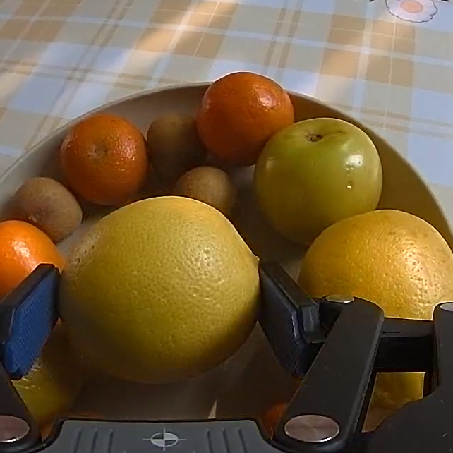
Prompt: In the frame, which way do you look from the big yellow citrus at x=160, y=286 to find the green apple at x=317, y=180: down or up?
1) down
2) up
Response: 2) up

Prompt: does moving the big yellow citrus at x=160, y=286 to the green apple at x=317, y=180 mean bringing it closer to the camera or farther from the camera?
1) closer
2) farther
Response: 2) farther

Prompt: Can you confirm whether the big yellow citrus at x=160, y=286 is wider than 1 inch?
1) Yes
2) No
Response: 1) Yes

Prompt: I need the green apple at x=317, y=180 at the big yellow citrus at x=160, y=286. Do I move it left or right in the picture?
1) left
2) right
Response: 1) left

